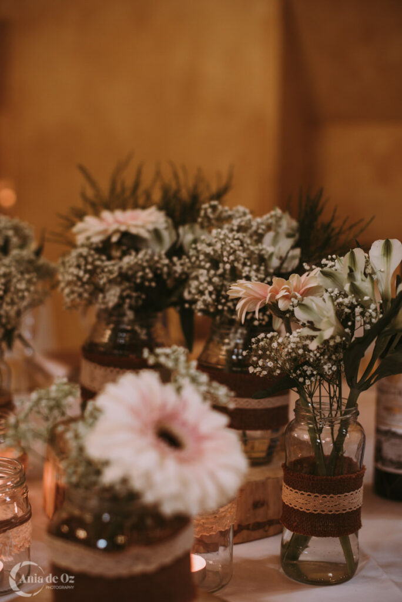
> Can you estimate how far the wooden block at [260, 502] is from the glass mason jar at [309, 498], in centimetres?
It comes to 11.5 cm.
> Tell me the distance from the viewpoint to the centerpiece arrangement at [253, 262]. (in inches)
The camera is 33.3 in from the centerpiece arrangement at [253, 262].
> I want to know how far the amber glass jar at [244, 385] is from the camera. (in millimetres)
Maybe 837 mm.
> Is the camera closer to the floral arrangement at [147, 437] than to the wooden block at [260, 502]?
Yes
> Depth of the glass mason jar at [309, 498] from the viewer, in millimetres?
Close to 724 mm.
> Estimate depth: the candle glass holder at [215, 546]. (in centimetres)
74.8 cm, roughly.
